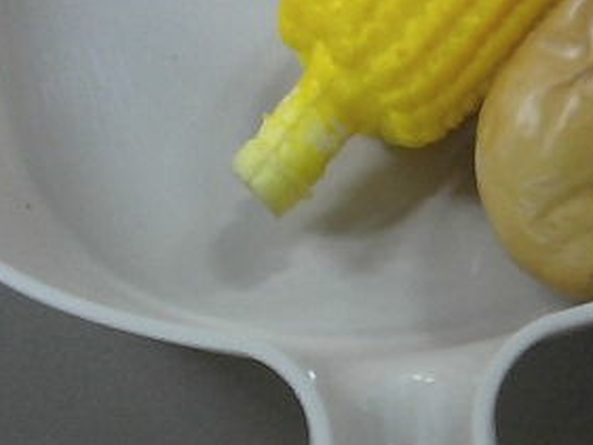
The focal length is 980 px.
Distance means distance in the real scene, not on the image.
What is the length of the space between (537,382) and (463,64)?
74 mm

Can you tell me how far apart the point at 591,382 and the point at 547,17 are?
8.1cm

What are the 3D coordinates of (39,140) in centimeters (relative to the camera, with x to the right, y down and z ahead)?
(-6.3, -2.0, 24.7)

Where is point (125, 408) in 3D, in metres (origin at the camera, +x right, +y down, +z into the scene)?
(-0.041, 0.044, 0.233)

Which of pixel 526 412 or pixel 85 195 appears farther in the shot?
pixel 85 195

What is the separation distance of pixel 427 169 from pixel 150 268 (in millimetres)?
69

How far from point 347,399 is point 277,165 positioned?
2.64 inches

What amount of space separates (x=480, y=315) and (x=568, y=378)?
0.027 m

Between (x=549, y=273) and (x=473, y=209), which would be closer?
(x=549, y=273)

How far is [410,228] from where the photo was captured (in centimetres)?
22.6

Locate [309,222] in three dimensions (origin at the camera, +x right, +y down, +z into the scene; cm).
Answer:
(0.3, 0.0, 23.2)

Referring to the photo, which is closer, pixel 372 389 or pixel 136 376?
pixel 372 389

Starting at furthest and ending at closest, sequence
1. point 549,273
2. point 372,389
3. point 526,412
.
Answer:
point 526,412 → point 549,273 → point 372,389

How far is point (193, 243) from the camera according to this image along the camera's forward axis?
0.773ft

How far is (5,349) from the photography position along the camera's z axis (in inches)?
9.49

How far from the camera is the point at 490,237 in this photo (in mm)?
221

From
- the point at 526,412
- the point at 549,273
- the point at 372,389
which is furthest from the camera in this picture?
the point at 526,412

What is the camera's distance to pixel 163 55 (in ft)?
0.822

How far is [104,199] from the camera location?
0.791 ft

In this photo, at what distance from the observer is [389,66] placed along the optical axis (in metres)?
0.204

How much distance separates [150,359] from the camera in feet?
0.772

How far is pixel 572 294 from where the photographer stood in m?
0.194

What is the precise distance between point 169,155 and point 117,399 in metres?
0.060
